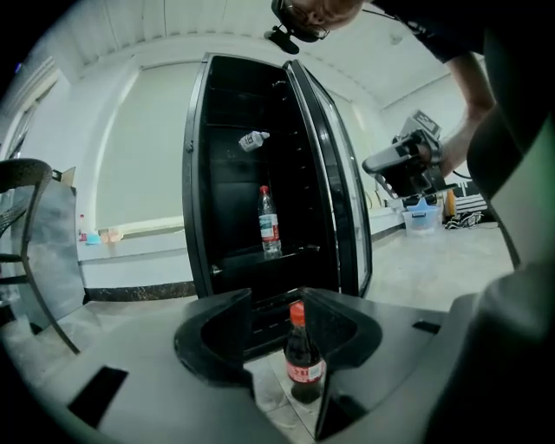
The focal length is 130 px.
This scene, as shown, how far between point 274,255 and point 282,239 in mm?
176

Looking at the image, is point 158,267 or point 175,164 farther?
point 175,164

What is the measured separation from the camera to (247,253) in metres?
0.464

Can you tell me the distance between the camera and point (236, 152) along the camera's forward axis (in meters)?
0.576

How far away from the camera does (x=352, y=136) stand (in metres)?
1.746

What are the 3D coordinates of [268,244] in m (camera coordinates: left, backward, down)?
(0.027, -0.435, 0.068)

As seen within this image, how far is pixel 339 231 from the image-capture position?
334 millimetres

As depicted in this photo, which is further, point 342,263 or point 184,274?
point 184,274

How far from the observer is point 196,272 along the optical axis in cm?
22.4

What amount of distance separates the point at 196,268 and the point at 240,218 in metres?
0.368

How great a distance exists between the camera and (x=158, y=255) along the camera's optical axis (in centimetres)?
65.6

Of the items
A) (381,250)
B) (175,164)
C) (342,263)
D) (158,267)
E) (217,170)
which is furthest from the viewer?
(381,250)

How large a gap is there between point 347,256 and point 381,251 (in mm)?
1022

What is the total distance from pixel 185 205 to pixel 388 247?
4.974 feet

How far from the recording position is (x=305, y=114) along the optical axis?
1.216 ft

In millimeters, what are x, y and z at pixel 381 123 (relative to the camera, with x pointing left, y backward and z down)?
(-2308, -1983, -2221)

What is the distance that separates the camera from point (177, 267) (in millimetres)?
701

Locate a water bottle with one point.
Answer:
(270, 223)
